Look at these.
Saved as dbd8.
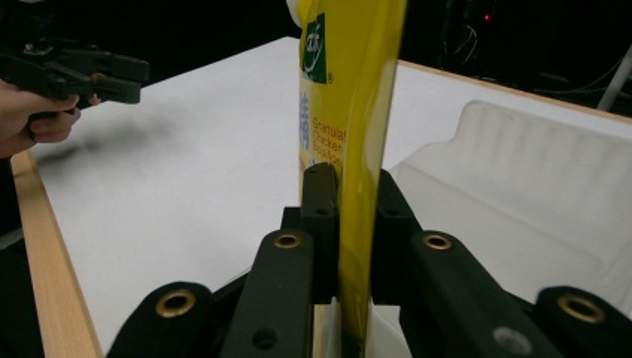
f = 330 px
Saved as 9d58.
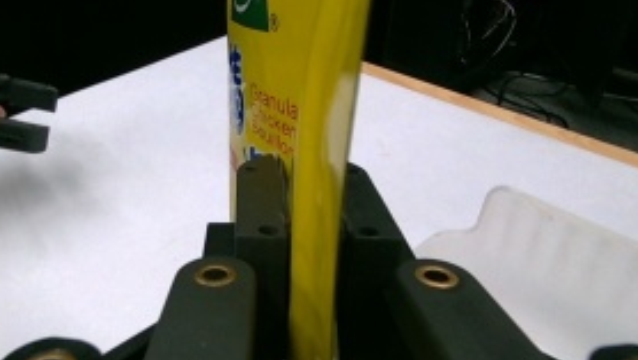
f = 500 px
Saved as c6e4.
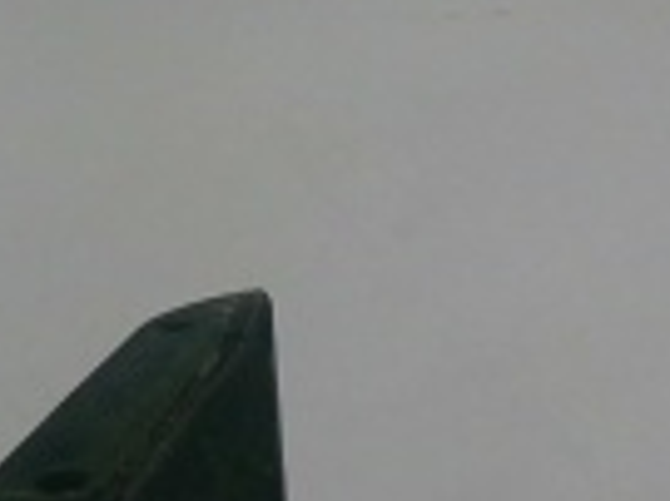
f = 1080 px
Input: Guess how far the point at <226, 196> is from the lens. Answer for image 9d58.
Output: Maybe 42.8 centimeters.
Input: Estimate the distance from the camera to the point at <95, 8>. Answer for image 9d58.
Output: 110.2 centimeters.
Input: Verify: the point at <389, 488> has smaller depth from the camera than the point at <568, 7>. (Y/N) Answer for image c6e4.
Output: Y
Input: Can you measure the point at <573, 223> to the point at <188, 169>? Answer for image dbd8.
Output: Estimated: 34.9 centimeters.
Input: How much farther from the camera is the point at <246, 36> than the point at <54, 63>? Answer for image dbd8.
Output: By about 83.6 centimeters.
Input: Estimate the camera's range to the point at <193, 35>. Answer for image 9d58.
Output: Maybe 130.7 centimeters.
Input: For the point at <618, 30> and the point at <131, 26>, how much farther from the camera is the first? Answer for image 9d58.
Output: Approximately 36.6 centimeters.
